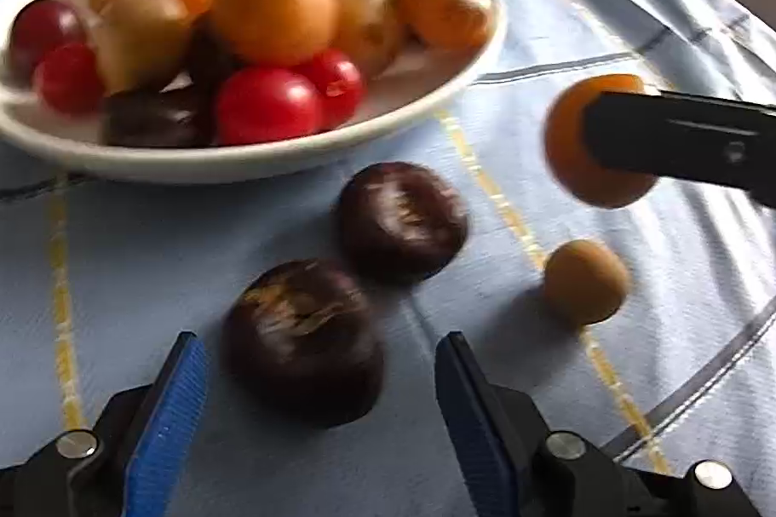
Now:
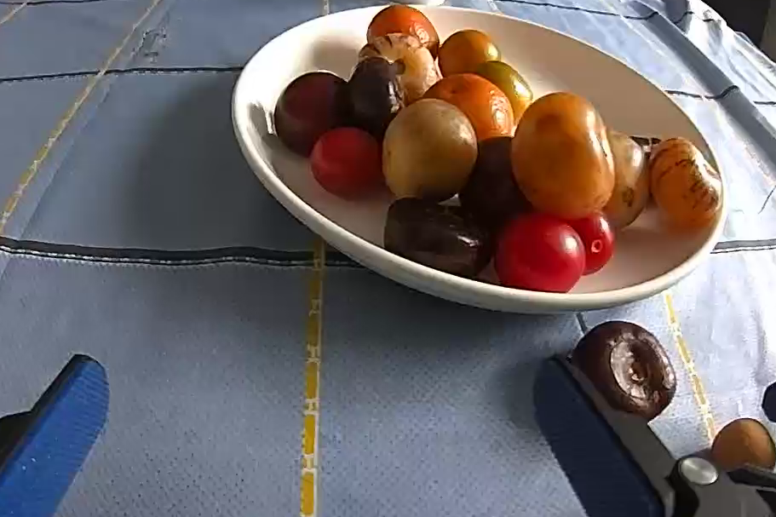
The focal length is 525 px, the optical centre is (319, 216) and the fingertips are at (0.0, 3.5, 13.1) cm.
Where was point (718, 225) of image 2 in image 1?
[494, 43]
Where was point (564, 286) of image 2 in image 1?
[293, 133]
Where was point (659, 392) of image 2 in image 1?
[446, 229]
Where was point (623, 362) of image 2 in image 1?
[391, 205]
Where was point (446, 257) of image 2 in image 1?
[158, 136]
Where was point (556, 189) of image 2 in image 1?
[257, 33]
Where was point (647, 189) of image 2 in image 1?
[401, 23]
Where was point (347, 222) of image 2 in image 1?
[67, 134]
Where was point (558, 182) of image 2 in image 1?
[256, 25]
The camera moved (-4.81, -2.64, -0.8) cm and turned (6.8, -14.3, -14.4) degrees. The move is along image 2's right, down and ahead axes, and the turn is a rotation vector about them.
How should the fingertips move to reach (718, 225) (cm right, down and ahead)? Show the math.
Match in image 1: (494, 43)
Lens distortion: too large to triangulate
Depth: about 17.8 cm
Right of the camera: about 17.2 cm
Down from the camera: about 0.4 cm
From the fingertips = (right, down, depth) - fingertips = (17.2, 0.4, 17.8) - (0.0, 3.5, 13.1) = (17.2, -3.1, 4.7) cm
Between the fingers? no
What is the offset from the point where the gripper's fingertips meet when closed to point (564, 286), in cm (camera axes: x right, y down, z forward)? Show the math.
Match in image 1: (293, 133)
Lens distortion: too large to triangulate
Depth: about 16.6 cm
Right of the camera: about 8.4 cm
Down from the camera: about 2.4 cm
From the fingertips = (right, down, depth) - fingertips = (8.4, 2.4, 16.6) - (0.0, 3.5, 13.1) = (8.4, -1.1, 3.5) cm
Between the fingers? no
